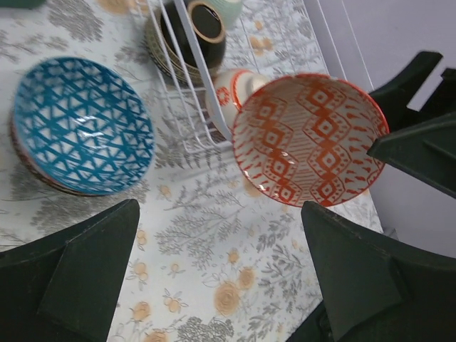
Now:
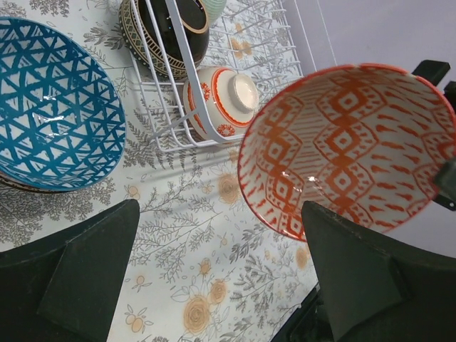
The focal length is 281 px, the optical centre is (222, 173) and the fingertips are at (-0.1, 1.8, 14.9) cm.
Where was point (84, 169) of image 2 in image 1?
[121, 174]
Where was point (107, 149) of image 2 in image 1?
[139, 156]
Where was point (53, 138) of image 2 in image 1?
[96, 149]
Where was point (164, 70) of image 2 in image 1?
[185, 78]
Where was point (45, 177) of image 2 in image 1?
[91, 183]
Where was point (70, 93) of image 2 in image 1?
[107, 110]
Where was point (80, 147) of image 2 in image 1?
[117, 156]
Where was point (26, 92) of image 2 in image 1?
[72, 113]
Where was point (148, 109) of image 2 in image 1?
[174, 115]
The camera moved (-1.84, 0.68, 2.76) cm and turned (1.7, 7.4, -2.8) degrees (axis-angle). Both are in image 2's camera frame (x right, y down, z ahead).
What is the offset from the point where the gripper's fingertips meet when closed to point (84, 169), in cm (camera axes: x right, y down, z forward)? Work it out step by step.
In image 1: (121, 174)
Lens distortion: small
With the camera's turn undone = (121, 174) rotated by (-1.7, -7.4, 2.8) degrees = (78, 177)
Parallax in y = 177 - 169 = 8 px, too small to triangulate
Depth ≈ 22.0 cm
Right of the camera = (x - centre x) * depth / focal length = (84 - 222) * 22.0 / 281 = -10.8 cm
Down from the camera = (y - centre y) * depth / focal length = (169 - 173) * 22.0 / 281 = -0.3 cm
Offset = (right, down, depth) - fingertips = (-10.8, -0.3, 22.0) - (-0.1, 1.8, 14.9) = (-10.7, -2.1, 7.1) cm
Is that point where the fingertips would close? no
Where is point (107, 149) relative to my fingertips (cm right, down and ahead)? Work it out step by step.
In image 1: (139, 156)
Lens distortion: small
With the camera's turn undone = (139, 156) rotated by (-1.7, -7.4, 2.8) degrees = (99, 159)
Parallax in y = 159 - 149 = 10 px
Pixels from centre = 159 - 173 = -14 px
Depth = (focal length * move down - pixels from centre * move ahead) / parallax = (281 * 0.68 - (-14) * 2.76) / 10 = (191.08 - (-38.64)) / 10 = 229.72 / 10 = 23.0 cm
Right of the camera = (x - centre x) * depth / focal length = (107 - 222) * 23.0 / 281 = -9.4 cm
Down from the camera = (y - centre y) * depth / focal length = (149 - 173) * 23.0 / 281 = -2.0 cm
Offset = (right, down, depth) - fingertips = (-9.4, -2.0, 23.0) - (-0.1, 1.8, 14.9) = (-9.3, -3.8, 8.1) cm
Is that point where the fingertips would close? no
